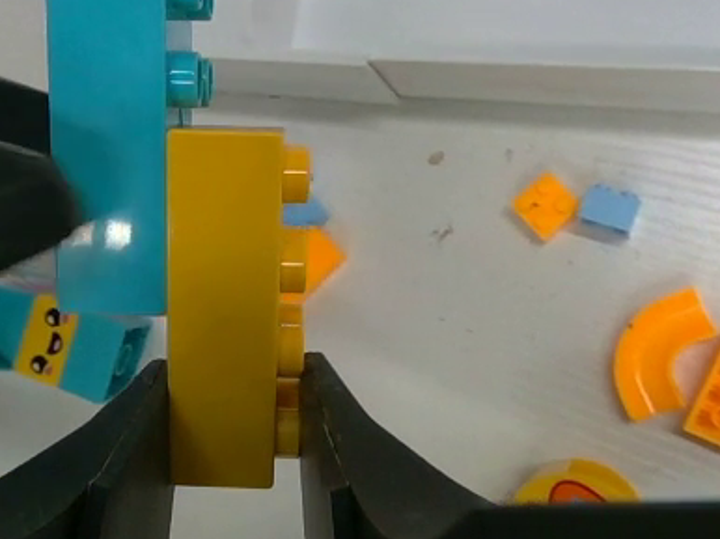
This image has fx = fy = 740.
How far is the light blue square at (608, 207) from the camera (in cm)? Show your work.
Physical size ≈ 1.5 cm
Edges: (583, 200), (635, 216)
Apparent size = √((635 - 583)² + (216 - 200)²) = 54 px
Depth = focal length · physical size / apparent size = 740 · 1.5 / 54 = 20.6 cm
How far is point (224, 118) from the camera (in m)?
0.297
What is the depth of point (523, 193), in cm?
24.3
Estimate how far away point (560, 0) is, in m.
0.243
